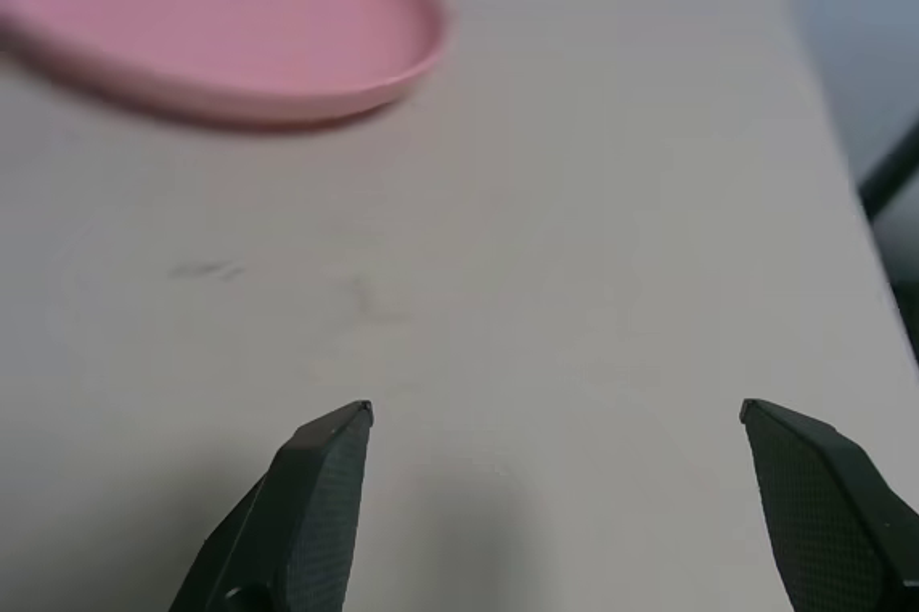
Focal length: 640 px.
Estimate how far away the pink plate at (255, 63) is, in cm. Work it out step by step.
Real span ~ 15.0 cm
Edge pixels: (37, 63), (432, 63)
Span in pixels = 432 - 37 = 395 px
Distance from the camera = focal length * real span / span in pixels = 640 * 15.0 / 395 = 24.3 cm
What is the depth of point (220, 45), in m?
0.260
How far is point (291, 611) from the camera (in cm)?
8.1
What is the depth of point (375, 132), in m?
0.264
